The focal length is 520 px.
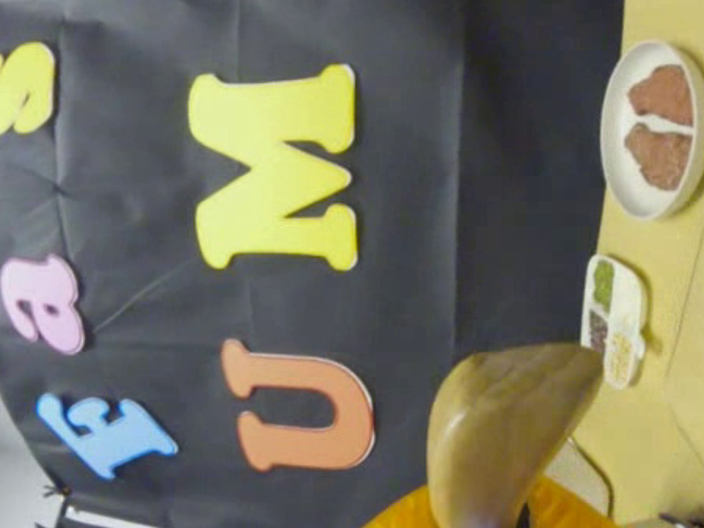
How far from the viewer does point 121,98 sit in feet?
2.537

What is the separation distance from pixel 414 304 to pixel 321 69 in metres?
0.441

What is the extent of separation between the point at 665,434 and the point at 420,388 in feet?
1.443

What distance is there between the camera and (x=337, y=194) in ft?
2.565

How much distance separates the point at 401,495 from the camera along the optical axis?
884 millimetres

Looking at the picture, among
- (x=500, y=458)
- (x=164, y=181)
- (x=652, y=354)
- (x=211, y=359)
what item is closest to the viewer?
(x=500, y=458)

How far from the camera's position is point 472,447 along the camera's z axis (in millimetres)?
86

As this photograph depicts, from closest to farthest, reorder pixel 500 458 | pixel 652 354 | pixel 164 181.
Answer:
pixel 500 458, pixel 652 354, pixel 164 181

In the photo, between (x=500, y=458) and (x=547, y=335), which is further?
(x=547, y=335)

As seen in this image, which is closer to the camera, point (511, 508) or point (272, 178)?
point (511, 508)

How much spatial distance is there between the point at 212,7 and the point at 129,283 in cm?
55.4

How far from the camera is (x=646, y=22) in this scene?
0.466m

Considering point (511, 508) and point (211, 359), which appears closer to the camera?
point (511, 508)

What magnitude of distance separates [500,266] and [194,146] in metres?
0.548

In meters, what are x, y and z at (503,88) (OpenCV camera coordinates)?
(0.210, -0.294, 0.676)

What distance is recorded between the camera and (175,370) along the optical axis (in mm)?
914

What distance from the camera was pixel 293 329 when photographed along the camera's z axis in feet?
2.810

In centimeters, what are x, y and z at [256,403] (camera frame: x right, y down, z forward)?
(-18.6, 28.7, 90.2)

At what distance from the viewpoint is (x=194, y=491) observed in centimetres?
97.8

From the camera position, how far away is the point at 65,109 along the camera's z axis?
2.562ft

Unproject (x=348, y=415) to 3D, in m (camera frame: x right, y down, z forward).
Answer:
(-0.016, 0.304, 0.869)

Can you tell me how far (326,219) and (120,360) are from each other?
53.6 cm
